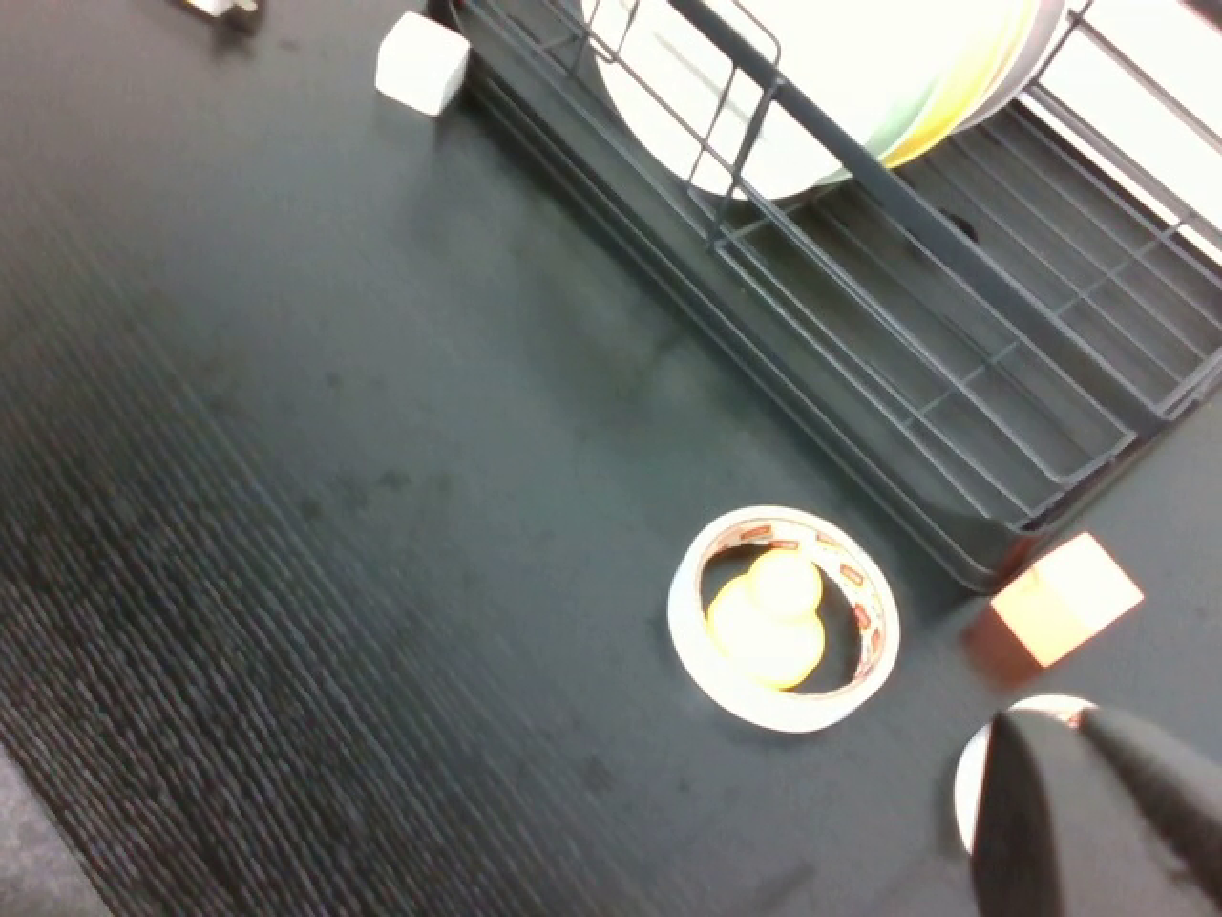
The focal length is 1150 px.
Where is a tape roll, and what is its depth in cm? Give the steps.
Position in the image: (766, 526)
Endpoints: (698, 535), (864, 701)
Size in pixels = √((864 - 698)² + (701 - 535)²) = 235 px
True size ≈ 9.1 cm
Depth = focal length × true size / size in pixels = 1150 × 9.1 / 235 = 44.5 cm
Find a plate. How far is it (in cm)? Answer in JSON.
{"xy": [850, 56], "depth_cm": 55.8}
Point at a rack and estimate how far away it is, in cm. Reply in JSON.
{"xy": [974, 319], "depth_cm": 60.3}
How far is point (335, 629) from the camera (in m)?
0.436
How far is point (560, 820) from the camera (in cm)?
41.7
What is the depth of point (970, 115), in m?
0.573
